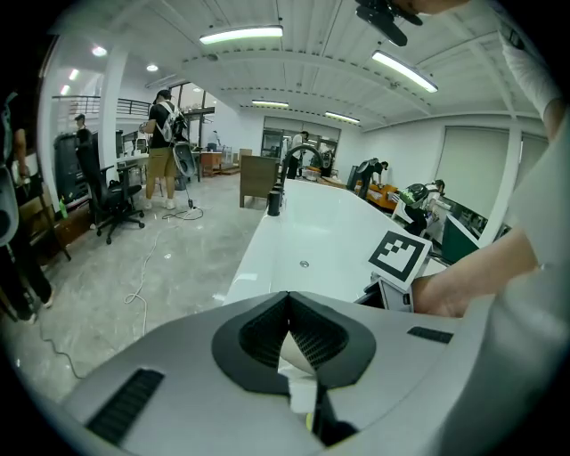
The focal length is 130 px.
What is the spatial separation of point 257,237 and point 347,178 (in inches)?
220.54

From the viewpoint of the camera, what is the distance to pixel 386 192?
2842mm

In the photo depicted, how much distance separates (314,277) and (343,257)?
333 mm

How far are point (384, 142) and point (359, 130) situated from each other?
115.7cm

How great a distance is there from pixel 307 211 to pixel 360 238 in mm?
598

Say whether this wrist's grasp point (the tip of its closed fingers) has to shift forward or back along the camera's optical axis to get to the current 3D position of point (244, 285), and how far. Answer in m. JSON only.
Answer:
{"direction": "forward", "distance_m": 0.108}

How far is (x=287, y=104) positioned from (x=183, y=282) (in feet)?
16.189

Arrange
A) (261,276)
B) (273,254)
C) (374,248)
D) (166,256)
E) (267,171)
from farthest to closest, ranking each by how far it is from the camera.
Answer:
(267,171), (166,256), (273,254), (261,276), (374,248)

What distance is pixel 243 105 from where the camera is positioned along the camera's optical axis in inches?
134.99

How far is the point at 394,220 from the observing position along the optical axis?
262.5cm

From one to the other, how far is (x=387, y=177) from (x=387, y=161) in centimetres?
54.7

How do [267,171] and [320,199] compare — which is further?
[267,171]

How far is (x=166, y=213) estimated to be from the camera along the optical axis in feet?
4.670

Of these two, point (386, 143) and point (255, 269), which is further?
point (386, 143)

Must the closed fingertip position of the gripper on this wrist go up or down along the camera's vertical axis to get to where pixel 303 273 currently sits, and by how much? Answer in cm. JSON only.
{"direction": "down", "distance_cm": 24.1}

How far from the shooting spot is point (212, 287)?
2.484ft

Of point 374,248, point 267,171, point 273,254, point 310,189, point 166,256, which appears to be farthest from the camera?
point 267,171

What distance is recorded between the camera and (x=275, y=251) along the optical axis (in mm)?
315

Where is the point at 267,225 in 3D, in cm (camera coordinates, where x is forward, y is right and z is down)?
(41.4, -5.8, -0.7)

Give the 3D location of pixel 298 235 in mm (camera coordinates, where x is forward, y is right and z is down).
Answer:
(1217, 114, 68)

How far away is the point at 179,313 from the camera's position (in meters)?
0.547

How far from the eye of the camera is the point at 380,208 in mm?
3107

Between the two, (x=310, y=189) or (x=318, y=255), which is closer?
(x=318, y=255)

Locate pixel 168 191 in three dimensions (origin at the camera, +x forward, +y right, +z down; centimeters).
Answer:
(144.6, -158.6, -49.0)

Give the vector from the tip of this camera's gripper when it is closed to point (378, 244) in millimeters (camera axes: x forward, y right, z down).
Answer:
(47, 112, -32)

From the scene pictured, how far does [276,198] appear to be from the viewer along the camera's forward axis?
1.494 ft

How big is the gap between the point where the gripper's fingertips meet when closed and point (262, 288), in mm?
129
